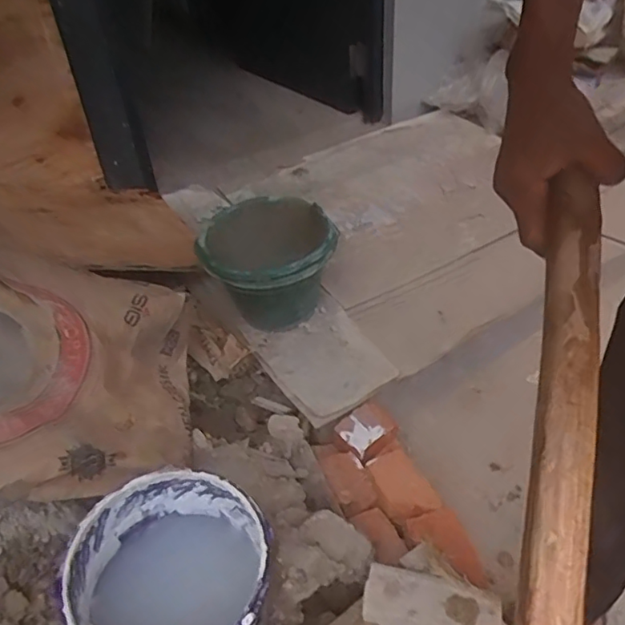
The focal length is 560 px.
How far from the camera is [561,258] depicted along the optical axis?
1.287ft

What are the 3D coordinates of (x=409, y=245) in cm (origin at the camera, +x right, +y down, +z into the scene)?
(24.0, -16.7, 140.2)

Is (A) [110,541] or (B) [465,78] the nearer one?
(A) [110,541]

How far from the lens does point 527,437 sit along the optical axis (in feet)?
3.68

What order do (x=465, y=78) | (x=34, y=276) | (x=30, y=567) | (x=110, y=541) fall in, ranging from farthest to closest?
(x=465, y=78) → (x=34, y=276) → (x=30, y=567) → (x=110, y=541)

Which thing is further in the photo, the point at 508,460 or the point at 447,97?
the point at 447,97

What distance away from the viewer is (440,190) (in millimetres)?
1565

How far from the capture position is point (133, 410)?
0.79 m

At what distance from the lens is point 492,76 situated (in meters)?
1.70

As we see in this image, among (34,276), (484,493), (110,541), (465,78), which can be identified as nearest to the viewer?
(110,541)

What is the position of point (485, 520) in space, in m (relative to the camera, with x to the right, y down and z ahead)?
(0.314, 0.376, 1.018)

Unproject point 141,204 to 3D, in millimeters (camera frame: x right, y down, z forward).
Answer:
(-453, -285, 1491)

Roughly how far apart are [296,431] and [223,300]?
1.837ft

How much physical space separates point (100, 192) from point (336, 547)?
108.4cm

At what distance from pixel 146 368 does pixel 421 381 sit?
2.131 feet

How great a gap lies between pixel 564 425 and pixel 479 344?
97.6cm

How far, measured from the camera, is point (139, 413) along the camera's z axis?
791 millimetres

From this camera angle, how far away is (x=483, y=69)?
1754 millimetres

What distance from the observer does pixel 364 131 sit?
1827 mm

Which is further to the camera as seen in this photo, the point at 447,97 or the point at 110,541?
the point at 447,97

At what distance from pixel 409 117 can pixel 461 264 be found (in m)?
0.78

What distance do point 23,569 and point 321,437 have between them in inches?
20.01

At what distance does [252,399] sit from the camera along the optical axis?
3.460 feet
